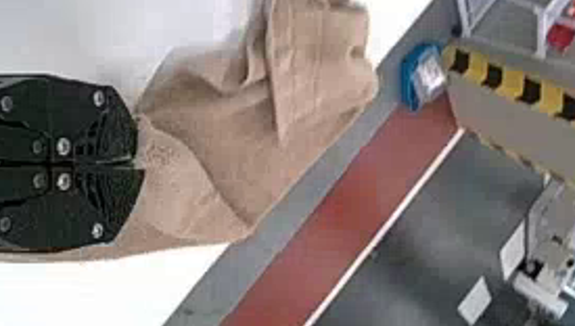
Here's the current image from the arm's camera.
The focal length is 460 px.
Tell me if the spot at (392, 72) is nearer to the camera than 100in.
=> yes
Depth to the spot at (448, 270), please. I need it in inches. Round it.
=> 187in
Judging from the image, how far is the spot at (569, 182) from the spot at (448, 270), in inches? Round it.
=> 98in
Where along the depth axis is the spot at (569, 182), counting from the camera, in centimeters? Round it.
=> 250cm
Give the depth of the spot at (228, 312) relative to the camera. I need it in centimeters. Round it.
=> 223cm
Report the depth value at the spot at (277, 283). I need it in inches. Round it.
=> 95in
